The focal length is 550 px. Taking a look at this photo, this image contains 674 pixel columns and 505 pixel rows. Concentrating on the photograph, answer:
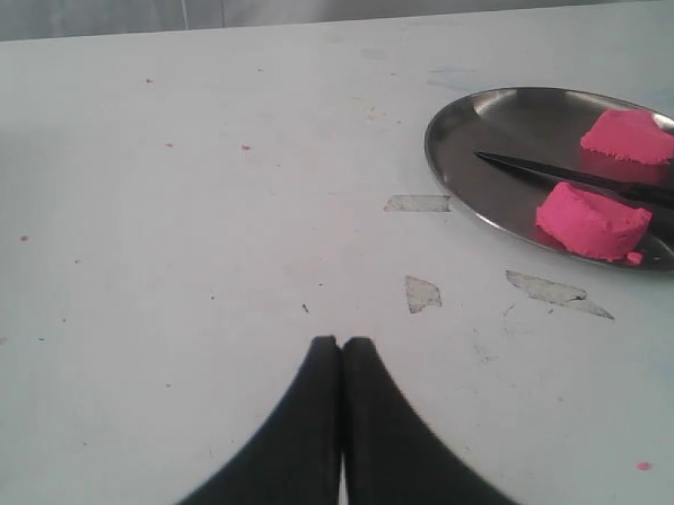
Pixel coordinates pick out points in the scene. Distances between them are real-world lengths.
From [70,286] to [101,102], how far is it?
0.250 meters

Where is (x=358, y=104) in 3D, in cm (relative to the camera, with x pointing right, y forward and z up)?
(2.1, 53.9, 14.5)

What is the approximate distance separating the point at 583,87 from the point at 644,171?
164 mm

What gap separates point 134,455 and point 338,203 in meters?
0.222

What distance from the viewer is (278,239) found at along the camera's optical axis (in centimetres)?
37.9

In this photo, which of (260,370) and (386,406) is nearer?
(386,406)

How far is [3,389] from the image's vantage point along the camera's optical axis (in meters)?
0.283

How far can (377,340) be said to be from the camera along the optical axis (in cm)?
31.7

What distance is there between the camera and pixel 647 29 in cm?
75.6

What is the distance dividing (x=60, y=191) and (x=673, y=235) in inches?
17.09

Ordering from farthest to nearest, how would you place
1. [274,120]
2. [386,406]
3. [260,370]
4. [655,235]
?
[274,120]
[655,235]
[260,370]
[386,406]

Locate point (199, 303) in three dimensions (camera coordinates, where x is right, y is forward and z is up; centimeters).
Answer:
(-8.2, 33.2, -3.0)

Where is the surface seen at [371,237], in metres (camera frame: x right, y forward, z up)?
(0.024, 0.386, 0.011)

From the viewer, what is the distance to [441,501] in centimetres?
6.4

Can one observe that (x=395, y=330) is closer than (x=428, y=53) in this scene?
Yes

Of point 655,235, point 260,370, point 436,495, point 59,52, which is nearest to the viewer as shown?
point 436,495

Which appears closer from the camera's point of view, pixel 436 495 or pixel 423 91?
pixel 436 495

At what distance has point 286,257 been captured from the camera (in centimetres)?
36.6

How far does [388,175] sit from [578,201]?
0.142 m

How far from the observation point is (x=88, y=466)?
0.836 feet

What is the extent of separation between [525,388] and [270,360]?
13.6 cm

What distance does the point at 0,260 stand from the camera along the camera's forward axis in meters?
0.350

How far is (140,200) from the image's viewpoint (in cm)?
40.5
